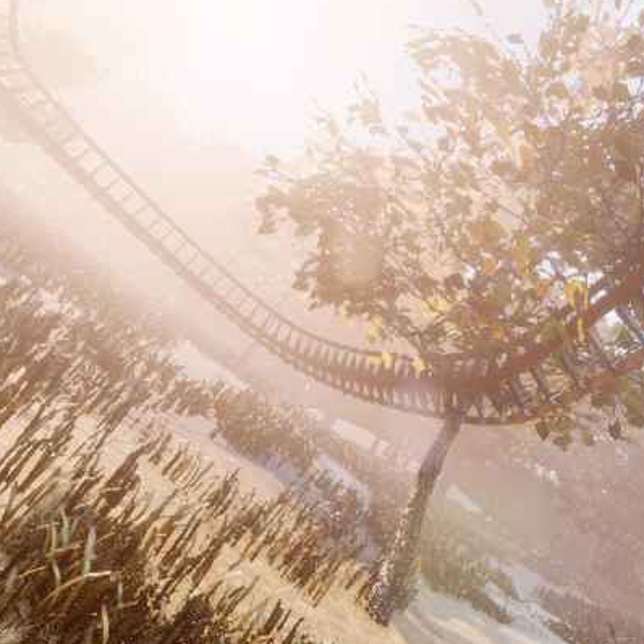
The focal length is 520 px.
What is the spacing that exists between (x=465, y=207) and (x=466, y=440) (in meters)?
59.8

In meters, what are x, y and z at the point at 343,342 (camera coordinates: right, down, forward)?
(2.91, 2.43, 60.63)

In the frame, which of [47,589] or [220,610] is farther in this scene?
[220,610]

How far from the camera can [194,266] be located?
82156 mm

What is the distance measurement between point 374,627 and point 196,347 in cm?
3262

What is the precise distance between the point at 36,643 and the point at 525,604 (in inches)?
1350

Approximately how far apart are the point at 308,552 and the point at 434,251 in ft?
29.7

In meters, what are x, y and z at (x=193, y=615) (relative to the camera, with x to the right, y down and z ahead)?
(-1.64, 3.88, 7.04)

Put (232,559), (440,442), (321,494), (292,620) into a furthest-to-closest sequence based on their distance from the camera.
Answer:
(321,494), (440,442), (232,559), (292,620)

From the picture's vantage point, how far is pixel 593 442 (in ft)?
62.2

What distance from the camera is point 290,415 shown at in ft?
141

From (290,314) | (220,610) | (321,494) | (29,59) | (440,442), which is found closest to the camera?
(220,610)

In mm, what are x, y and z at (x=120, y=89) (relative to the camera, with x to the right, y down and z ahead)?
(-23327, -27472, 65025)

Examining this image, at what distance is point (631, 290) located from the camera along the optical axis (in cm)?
1017

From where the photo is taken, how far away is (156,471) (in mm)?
13617

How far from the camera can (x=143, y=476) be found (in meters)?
12.8

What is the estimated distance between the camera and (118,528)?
885cm

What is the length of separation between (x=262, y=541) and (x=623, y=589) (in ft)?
208

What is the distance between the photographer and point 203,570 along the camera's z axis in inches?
391

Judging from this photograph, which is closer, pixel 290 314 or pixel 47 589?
pixel 47 589

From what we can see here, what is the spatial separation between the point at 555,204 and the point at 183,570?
1154cm

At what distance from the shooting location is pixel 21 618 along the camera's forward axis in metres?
6.04

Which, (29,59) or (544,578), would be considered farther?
(544,578)
